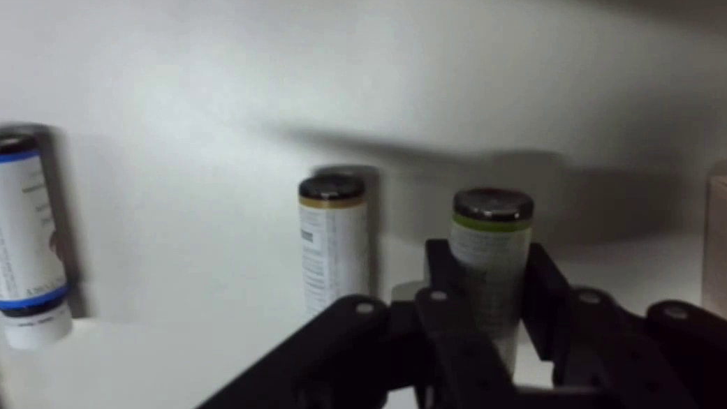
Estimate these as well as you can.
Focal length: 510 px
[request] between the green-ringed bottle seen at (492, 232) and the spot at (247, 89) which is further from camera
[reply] The spot at (247, 89) lies farther out.
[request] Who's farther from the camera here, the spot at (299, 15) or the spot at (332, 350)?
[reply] The spot at (299, 15) is more distant.
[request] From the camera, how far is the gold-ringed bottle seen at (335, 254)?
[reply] 17.9 cm or so.
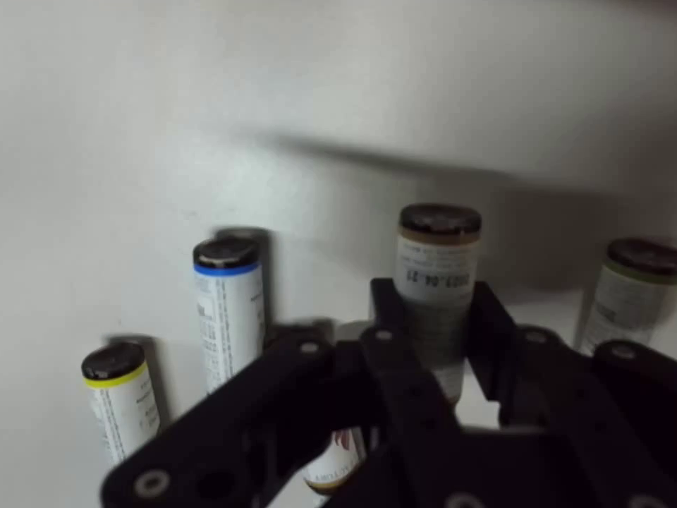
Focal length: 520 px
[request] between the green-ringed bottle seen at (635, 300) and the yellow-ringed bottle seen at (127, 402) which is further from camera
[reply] The yellow-ringed bottle lies farther out.
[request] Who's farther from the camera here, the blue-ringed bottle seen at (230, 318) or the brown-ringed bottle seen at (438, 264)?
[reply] The blue-ringed bottle is more distant.
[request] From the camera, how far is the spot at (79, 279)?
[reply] 21.1 cm or so.
